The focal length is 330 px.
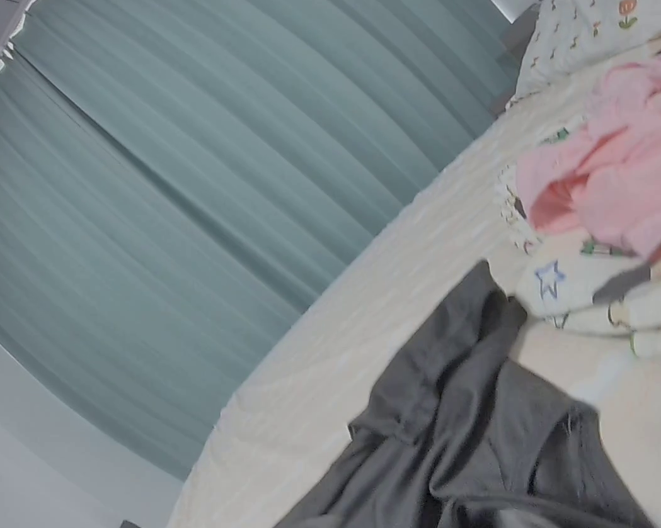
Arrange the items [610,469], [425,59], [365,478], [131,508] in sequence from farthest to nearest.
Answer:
[131,508] → [425,59] → [365,478] → [610,469]

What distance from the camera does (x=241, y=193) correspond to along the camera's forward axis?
1513 mm

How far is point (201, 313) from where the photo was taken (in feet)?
5.497

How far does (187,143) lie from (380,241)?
3.452ft

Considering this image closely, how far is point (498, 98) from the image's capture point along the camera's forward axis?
1.285 m

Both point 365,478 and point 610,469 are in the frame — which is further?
point 365,478

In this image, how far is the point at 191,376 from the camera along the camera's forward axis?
178.9 cm

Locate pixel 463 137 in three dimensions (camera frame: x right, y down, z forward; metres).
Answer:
(0.554, -0.585, 1.371)

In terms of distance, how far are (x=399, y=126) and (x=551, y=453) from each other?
4.812 feet

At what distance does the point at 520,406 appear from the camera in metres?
0.130

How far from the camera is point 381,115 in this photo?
54.53 inches

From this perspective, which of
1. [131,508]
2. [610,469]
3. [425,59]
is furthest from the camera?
[131,508]

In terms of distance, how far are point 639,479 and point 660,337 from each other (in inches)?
2.61

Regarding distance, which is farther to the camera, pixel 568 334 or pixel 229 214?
pixel 229 214

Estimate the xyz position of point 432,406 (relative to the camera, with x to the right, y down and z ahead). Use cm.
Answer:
(6.2, 8.8, 18.4)

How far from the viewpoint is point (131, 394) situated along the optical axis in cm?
186.1

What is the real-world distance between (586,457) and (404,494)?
109mm

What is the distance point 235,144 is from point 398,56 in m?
0.775

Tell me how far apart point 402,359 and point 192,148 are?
1.561m

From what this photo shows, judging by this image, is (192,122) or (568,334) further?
(192,122)

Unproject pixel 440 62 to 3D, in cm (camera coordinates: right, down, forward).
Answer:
(42.4, -90.4, 131.8)

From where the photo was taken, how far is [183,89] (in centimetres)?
143.3

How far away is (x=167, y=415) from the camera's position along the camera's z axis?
6.154 feet
